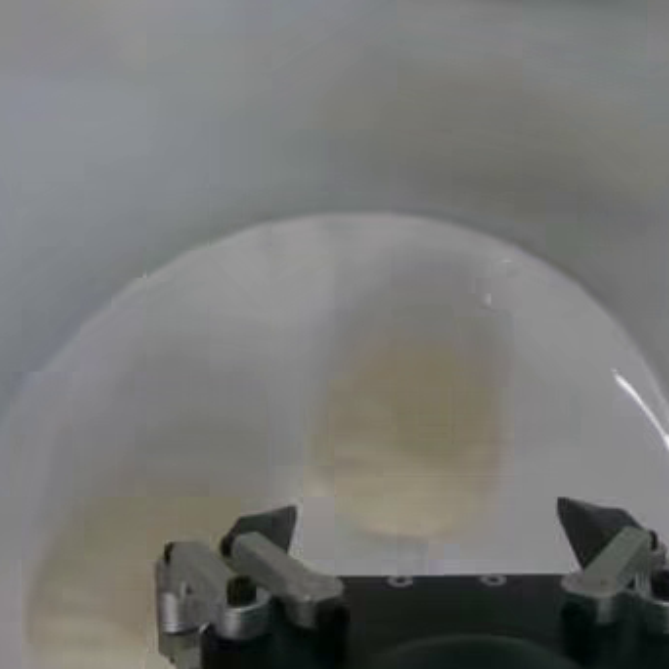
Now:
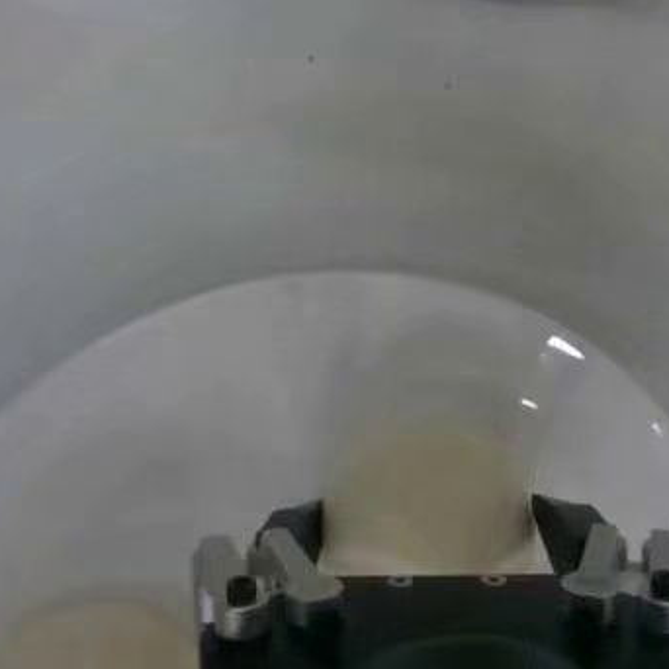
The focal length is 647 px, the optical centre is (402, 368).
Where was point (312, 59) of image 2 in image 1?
[334, 42]
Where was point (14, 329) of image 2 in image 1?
[88, 261]
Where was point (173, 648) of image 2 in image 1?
[218, 531]
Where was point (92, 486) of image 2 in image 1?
[155, 390]
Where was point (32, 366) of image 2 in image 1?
[103, 293]
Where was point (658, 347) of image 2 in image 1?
[626, 289]
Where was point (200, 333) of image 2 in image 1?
[245, 263]
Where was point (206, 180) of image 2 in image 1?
[247, 141]
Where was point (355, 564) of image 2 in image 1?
[372, 460]
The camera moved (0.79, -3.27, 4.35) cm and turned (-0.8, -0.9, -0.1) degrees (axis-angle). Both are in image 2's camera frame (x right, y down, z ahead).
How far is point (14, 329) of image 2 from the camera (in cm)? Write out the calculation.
Match in image 1: (88, 261)
Lens distortion: small
Corrected for the turn = (88, 261) rotated by (0.8, 0.9, 0.1) degrees = (100, 252)
Shift in x = 100 - 14 = 86 px
Pixels from centre = 100 - 402 = -302 px
Depth = (focal length * move right - pixels from centre * move ahead) / shift = (647 * 0.79 - (-302) * 4.35) / 86 = (511.13 - (-1313.7)) / 86 = 1824.83 / 86 = 21.2 cm
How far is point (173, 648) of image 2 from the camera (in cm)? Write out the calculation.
Match in image 1: (218, 531)
Lens distortion: small
Corrected for the turn = (218, 531) rotated by (0.8, 0.9, 0.1) degrees = (229, 520)
Shift in y = 520 - 648 = -128 px
Pixels from centre = 520 - 368 = 152 px
Depth = (focal length * move down - pixels from centre * move ahead) / shift = (647 * (-3.27) - 152 * 4.35) / (-128) = (-2115.69 - 661.2) / (-128) = -2776.89 / (-128) = 21.7 cm
